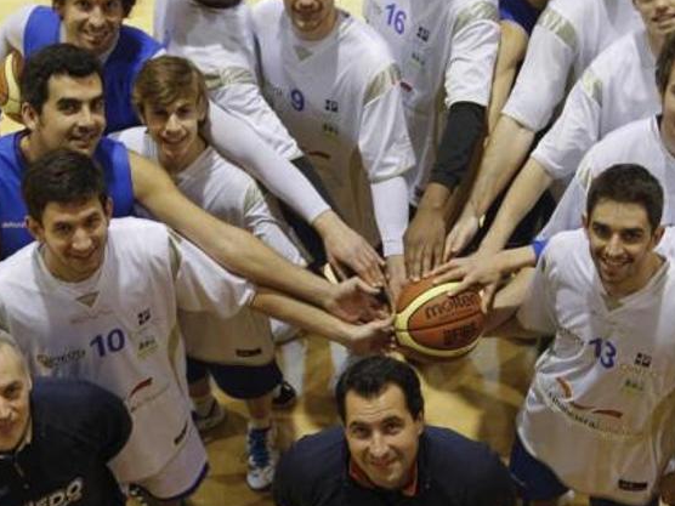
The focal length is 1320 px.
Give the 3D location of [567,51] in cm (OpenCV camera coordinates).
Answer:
(72, -63, 411)

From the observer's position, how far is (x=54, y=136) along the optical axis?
358cm

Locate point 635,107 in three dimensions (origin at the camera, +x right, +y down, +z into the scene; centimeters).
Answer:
(88, -43, 386)

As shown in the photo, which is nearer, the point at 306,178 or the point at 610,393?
the point at 610,393

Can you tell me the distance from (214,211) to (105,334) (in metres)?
0.62

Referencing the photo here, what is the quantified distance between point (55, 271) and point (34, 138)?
48cm

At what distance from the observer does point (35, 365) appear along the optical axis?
3.42m

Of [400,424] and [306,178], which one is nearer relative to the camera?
[400,424]

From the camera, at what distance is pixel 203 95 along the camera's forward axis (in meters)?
3.84

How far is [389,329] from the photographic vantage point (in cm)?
373

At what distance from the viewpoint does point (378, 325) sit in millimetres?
3721

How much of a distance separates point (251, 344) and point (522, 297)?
35.5 inches

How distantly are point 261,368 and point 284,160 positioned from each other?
0.70m

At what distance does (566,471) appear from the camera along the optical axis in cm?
365

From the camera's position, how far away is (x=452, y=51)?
4.27 meters

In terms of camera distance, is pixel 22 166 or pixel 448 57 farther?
pixel 448 57

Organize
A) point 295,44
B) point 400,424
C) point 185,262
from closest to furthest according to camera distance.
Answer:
point 400,424, point 185,262, point 295,44

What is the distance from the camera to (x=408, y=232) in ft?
13.1

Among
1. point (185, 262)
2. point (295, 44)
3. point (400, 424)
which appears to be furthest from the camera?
point (295, 44)

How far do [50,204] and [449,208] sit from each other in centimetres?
135

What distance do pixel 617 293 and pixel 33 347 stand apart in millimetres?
1474

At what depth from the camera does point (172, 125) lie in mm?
3739

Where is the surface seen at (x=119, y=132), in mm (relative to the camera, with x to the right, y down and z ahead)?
(-645, -356, 3962)
